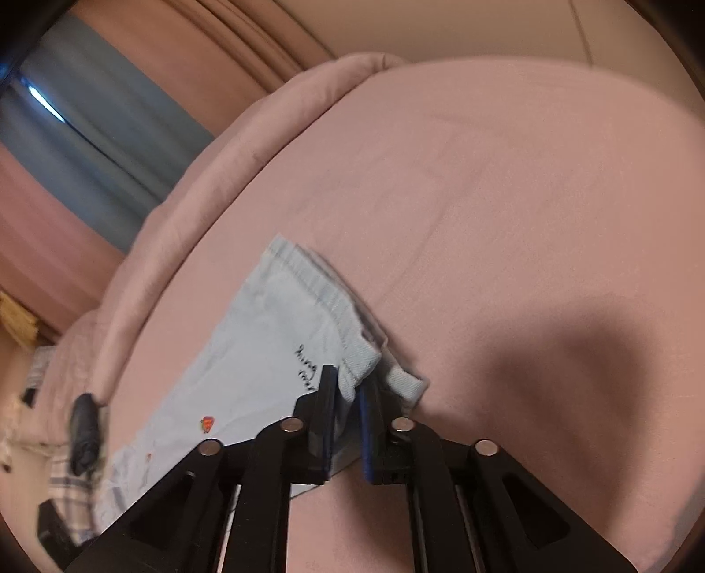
Q1. How big is the depth gap between the spot at pixel (145, 405) and the spot at pixel (504, 224)?
A1. 18.1 centimetres

Q2. How big is the depth gap between the spot at pixel (143, 187) and the spot at pixel (220, 300)?
A2. 60.1 centimetres

Q3. How big is the depth gap between the spot at pixel (506, 295) and the spot at pixel (498, 441)?
A3. 2.5 centimetres

